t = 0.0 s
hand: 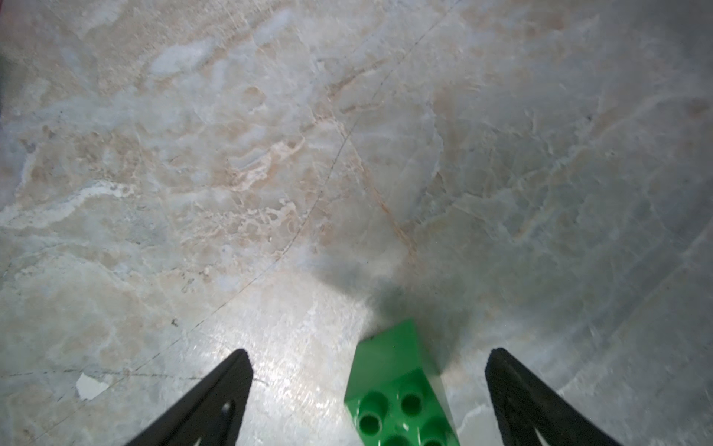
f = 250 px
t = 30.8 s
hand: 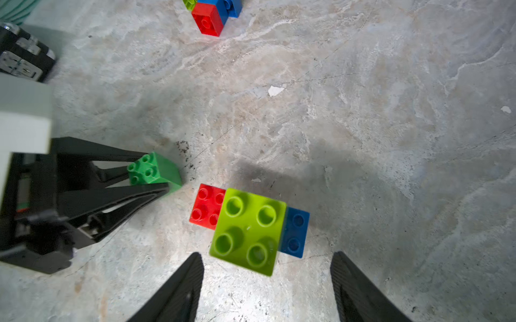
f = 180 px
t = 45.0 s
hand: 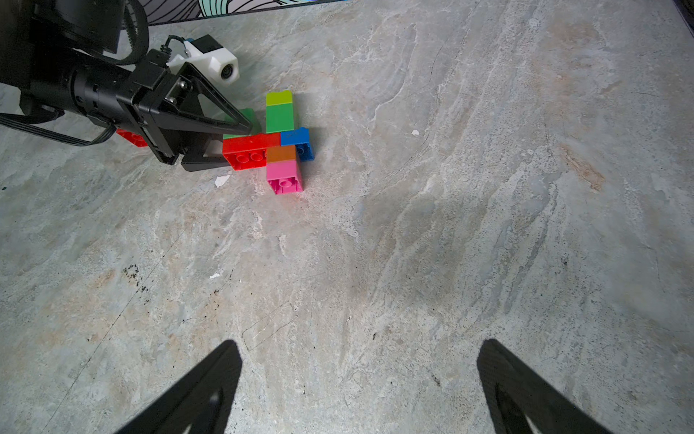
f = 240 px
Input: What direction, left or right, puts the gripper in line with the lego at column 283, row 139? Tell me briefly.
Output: Left, that's it.
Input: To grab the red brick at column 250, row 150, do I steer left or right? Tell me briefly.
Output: For the red brick at column 250, row 150, it's left.
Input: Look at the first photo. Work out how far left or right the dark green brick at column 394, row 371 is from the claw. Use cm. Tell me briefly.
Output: Close to 1.1 centimetres right.
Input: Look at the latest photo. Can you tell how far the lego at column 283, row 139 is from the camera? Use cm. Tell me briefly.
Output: It's roughly 27.9 centimetres from the lens.
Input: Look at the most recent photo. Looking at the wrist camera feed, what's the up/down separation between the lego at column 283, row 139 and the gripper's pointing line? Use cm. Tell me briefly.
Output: You need 3.5 centimetres up.
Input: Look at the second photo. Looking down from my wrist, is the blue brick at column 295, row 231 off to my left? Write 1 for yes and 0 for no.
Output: 0
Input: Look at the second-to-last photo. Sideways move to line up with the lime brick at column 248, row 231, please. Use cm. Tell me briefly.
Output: 0.8 centimetres left, approximately.
